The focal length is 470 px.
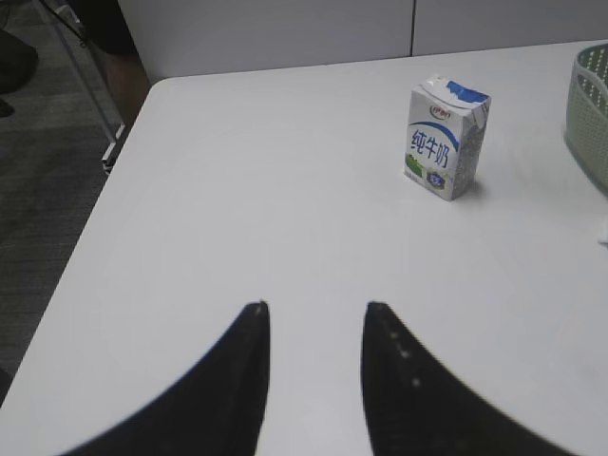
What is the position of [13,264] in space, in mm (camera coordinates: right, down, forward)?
(-868, 156, 1410)

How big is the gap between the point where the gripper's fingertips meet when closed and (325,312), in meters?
0.302

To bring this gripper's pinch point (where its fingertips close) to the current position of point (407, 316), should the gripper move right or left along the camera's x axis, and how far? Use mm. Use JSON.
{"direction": "right", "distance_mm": 87}

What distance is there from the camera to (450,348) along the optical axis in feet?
1.253

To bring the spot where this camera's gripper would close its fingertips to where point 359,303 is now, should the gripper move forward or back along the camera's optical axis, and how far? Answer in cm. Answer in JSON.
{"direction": "forward", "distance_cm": 29.9}

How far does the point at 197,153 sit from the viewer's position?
0.597 m

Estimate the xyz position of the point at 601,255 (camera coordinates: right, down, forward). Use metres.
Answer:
(0.272, 0.039, 0.431)

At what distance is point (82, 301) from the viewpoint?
450mm

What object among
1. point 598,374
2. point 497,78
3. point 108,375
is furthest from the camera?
point 497,78

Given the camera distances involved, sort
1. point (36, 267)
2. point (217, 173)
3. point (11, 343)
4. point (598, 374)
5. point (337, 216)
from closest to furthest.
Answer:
point (598, 374), point (337, 216), point (217, 173), point (11, 343), point (36, 267)

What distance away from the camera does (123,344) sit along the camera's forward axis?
1.357 ft

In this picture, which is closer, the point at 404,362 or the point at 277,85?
the point at 404,362

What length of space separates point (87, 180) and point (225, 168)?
128.2cm

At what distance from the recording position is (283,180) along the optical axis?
546 mm

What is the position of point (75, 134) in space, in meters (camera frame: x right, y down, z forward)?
(-0.910, -0.311, 1.876)

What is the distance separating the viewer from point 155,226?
512 mm

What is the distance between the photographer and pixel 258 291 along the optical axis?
439mm

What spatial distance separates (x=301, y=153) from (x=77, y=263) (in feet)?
0.914

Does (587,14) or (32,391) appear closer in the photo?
(32,391)

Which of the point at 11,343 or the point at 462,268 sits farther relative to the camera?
the point at 11,343

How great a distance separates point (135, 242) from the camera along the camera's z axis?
0.498 m

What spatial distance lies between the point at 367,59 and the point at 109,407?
1.905 ft

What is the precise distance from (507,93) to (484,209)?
22.3 centimetres

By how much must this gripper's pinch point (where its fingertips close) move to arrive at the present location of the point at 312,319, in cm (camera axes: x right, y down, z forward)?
(0.5, 6.3, 29.2)

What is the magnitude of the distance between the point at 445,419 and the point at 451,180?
1.403 ft

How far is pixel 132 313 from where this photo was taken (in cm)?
43.4

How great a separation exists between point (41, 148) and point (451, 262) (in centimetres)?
182.5
